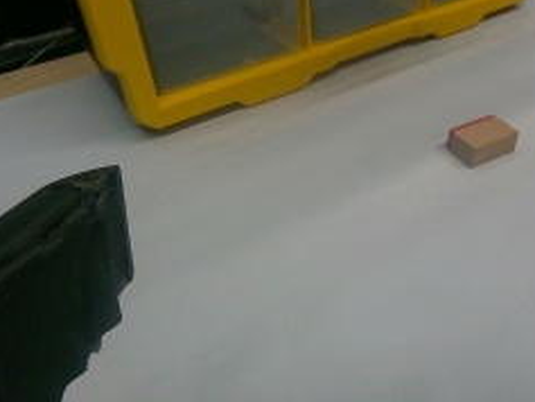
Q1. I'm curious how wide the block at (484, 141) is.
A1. 3 cm

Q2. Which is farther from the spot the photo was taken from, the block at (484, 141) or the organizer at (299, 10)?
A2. the organizer

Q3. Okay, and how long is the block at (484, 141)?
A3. 4 cm

